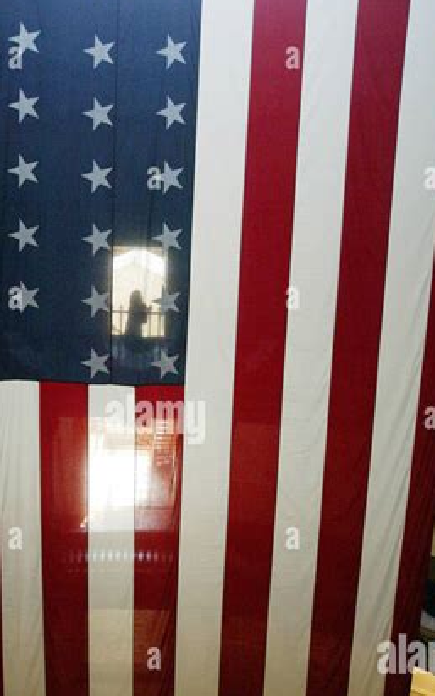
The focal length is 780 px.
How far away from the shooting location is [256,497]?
6.36 m

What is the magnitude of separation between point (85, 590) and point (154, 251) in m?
2.82

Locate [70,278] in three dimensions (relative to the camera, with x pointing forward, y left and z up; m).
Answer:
(6.23, 1.17, 0.54)

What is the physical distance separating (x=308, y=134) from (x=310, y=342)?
1.58 metres

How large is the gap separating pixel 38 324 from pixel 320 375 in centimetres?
231

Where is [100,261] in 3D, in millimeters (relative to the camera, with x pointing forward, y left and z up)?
(6276, 931, 672)

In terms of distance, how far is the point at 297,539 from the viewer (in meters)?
6.41

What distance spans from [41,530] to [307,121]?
3.86m

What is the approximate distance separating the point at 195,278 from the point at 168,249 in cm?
31

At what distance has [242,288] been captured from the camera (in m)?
6.32

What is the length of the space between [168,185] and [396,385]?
7.92 ft

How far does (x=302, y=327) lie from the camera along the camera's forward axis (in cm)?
637

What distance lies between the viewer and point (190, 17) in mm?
6292

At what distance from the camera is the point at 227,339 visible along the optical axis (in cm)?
631

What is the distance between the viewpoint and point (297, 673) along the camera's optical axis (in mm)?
6455

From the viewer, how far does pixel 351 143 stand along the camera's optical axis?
6.40 metres

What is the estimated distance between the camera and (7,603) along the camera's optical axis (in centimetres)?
623

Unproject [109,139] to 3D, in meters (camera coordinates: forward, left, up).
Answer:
(6.26, 0.85, 1.59)
